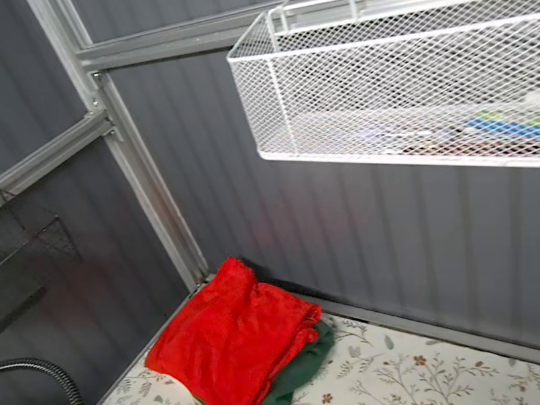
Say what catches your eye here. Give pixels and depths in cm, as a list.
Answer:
- red t-shirt (229, 340): 72.5 cm
- dark green t-shirt (297, 378): 66.1 cm

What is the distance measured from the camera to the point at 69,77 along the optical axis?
2.657 ft

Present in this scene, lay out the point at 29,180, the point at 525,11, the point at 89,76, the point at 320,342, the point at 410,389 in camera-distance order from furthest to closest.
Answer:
the point at 89,76
the point at 29,180
the point at 320,342
the point at 410,389
the point at 525,11

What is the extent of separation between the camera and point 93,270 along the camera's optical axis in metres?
0.854

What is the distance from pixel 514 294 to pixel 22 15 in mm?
825

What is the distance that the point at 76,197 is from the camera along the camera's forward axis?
82.4 centimetres

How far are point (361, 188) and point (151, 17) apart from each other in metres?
0.378

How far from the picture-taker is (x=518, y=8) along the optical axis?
1.287ft

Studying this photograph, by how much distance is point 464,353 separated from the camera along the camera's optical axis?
0.623 metres

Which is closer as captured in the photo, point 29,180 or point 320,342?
point 320,342

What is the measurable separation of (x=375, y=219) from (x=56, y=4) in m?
0.595

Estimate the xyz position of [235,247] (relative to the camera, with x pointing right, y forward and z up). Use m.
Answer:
(-0.069, 0.916, -0.091)

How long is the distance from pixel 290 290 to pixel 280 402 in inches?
10.79

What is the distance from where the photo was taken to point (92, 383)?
0.856 m

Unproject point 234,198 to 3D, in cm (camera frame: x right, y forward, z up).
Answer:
(-6.4, 82.2, 0.3)

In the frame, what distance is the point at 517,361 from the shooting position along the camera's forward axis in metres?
0.585

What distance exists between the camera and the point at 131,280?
0.918 meters

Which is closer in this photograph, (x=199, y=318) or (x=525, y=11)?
(x=525, y=11)
